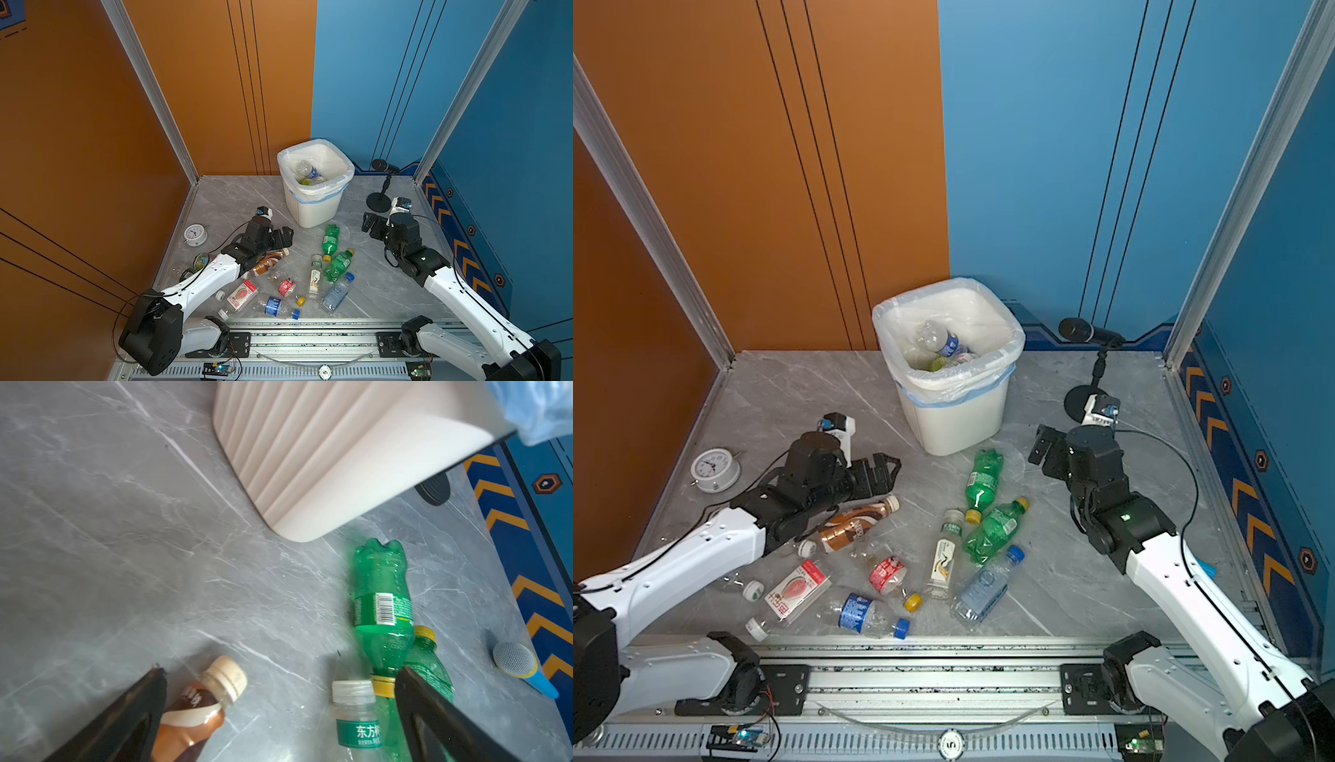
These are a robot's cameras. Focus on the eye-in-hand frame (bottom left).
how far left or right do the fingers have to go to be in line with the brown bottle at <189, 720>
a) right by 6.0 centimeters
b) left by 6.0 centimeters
b
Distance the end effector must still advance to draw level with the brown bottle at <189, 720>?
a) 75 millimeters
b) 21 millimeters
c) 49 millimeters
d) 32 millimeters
d
